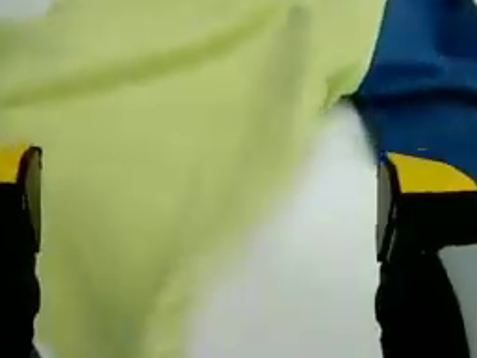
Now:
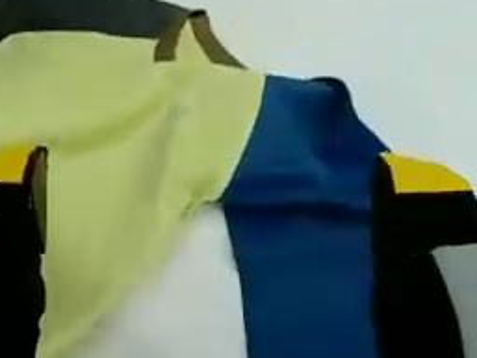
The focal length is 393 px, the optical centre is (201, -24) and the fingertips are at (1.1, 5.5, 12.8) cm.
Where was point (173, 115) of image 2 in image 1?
[295, 16]
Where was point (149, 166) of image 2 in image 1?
[275, 67]
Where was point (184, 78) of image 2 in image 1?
out of view
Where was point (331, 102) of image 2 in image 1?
out of view
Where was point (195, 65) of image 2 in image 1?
out of view
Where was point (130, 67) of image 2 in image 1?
out of view
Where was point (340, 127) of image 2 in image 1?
[459, 17]
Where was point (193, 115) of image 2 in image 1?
[318, 13]
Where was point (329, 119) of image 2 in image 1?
[448, 10]
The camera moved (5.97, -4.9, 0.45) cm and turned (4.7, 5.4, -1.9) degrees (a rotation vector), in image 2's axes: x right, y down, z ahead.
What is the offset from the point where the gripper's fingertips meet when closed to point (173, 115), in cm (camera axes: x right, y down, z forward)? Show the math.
In image 1: (295, 16)
Lens distortion: small
Without the rotation = (295, 16) rotated by (-4.7, -5.4, 1.9) degrees = (256, 50)
Shift in x = 256 - 173 = 83 px
Pixels from centre = 256 - 201 = 55 px
Depth = (focal length · move right - pixels from centre · move ahead) / shift = (393 · 5.97 - 55 · 0.45) / 83 = (2346.21 - 24.75) / 83 = 2321.46 / 83 = 28.0 cm
Right of the camera ≈ -2.1 cm
Down from the camera ≈ 10.4 cm
From the fingertips = (right, down, depth) - fingertips = (-2.1, 10.4, 28.0) - (1.1, 5.5, 12.8) = (-3.2, 4.9, 15.2) cm
Between the fingers? no
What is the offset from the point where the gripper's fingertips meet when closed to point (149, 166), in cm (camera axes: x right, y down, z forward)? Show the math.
In image 1: (275, 67)
Lens distortion: too large to triangulate
Depth ≈ 25.7 cm
Right of the camera ≈ -3.7 cm
Down from the camera ≈ 13.6 cm
From the fingertips = (right, down, depth) - fingertips = (-3.7, 13.6, 25.7) - (1.1, 5.5, 12.8) = (-4.8, 8.1, 12.9) cm
Between the fingers? no
